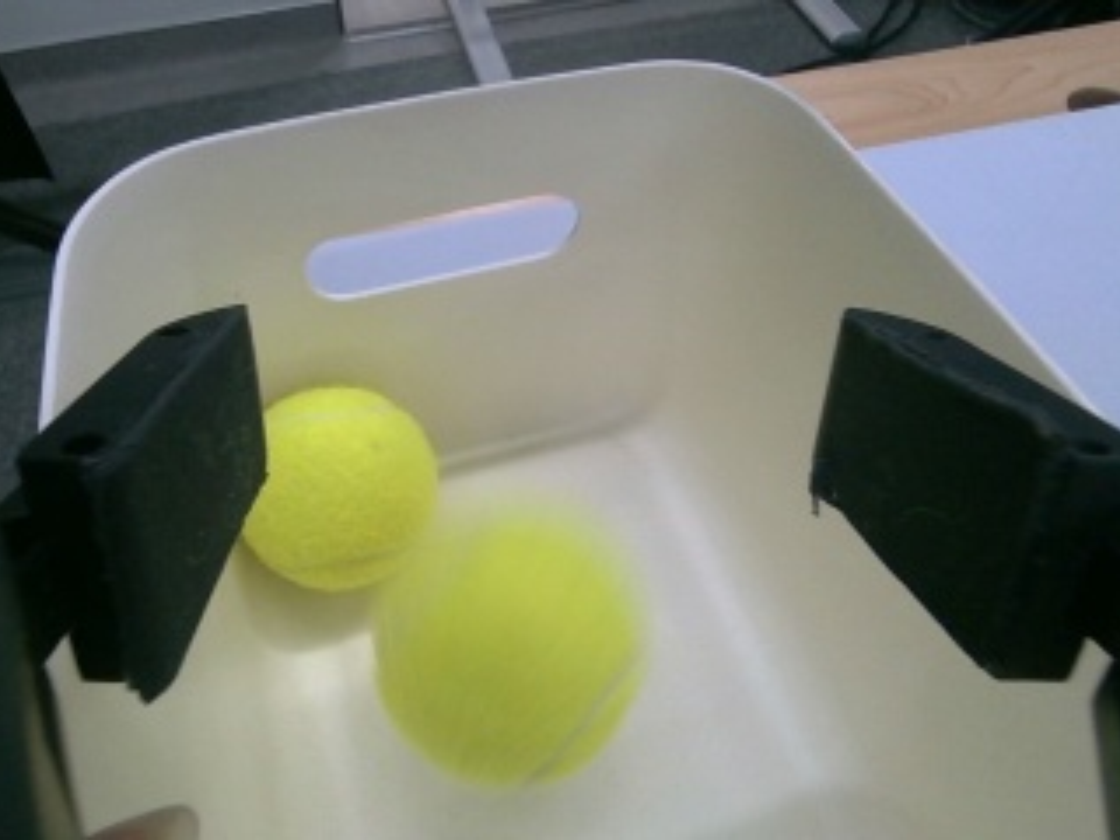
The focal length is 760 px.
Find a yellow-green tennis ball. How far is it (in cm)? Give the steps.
Pixel: (348, 498)
Endpoints: (325, 590), (362, 390)
Size in pixels = √((362 − 325)² + (590 − 390)²) = 203 px
True size ≈ 6.4 cm
Distance from the camera = focal length × true size ÷ size in pixels = 760 × 6.4 ÷ 203 = 24.0 cm
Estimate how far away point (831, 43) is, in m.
1.687
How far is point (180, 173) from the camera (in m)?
0.183
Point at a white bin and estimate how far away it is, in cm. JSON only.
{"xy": [603, 369], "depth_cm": 28.4}
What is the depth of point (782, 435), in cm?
23.5
